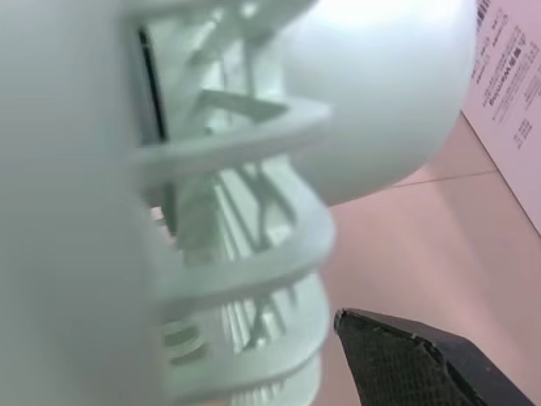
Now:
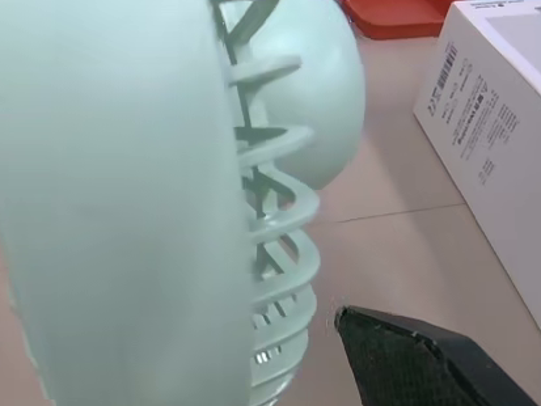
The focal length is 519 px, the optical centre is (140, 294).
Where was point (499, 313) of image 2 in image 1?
[540, 291]
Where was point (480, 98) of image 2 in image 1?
[516, 52]
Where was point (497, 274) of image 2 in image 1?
[536, 247]
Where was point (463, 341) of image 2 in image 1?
on the gripper
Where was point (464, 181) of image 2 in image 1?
[496, 146]
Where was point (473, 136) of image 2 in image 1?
[507, 96]
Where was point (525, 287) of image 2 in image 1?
out of view
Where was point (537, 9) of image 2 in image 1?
out of view
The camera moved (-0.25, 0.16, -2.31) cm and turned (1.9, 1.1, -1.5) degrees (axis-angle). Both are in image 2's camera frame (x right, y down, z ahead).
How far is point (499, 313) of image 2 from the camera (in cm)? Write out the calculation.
Same point in image 1: (540, 291)
Lens distortion: too large to triangulate
Estimated depth ≈ 28.6 cm
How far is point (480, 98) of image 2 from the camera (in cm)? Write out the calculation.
Same point in image 1: (516, 52)
Lens distortion: too large to triangulate
Estimated depth ≈ 32.2 cm
